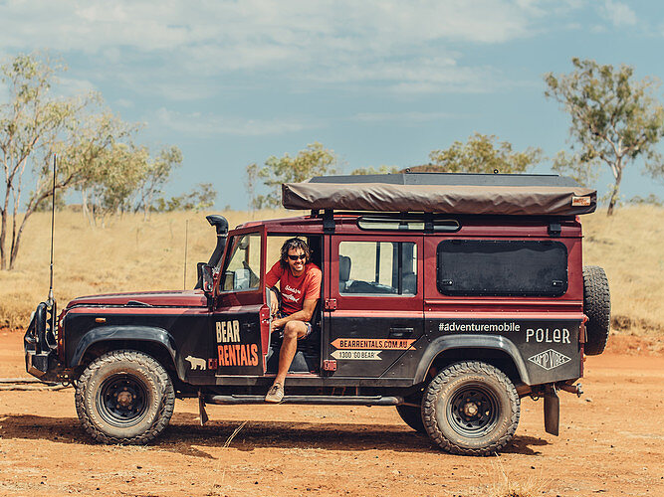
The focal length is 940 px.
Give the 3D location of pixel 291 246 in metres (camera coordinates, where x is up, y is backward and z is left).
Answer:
(0.02, -9.09, 0.39)

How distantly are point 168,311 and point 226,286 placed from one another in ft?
2.22

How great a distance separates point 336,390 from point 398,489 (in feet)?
5.76

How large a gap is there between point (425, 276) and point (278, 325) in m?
1.54

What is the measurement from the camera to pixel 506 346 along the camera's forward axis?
31.1 ft

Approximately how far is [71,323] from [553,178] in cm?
512

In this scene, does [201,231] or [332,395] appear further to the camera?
[201,231]

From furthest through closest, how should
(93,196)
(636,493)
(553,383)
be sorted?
(93,196), (553,383), (636,493)

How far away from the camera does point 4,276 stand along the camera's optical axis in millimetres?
29827

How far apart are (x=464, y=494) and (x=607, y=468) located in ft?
6.63

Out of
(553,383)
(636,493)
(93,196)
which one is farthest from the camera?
(93,196)

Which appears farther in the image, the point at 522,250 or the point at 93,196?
the point at 93,196

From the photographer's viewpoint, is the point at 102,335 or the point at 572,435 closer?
the point at 102,335

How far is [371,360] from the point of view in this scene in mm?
9418

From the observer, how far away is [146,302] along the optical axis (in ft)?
31.7

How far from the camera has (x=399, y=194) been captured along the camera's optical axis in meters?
9.26

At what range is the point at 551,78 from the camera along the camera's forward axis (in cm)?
4681

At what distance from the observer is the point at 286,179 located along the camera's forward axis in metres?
57.1

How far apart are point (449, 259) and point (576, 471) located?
7.63 ft

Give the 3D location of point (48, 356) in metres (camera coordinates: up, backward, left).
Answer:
(-1.10, -9.46, 2.88)

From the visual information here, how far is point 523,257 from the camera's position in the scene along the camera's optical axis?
31.3 ft

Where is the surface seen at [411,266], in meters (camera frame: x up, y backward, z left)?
(-0.18, -9.42, -0.79)

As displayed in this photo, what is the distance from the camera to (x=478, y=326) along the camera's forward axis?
949 centimetres
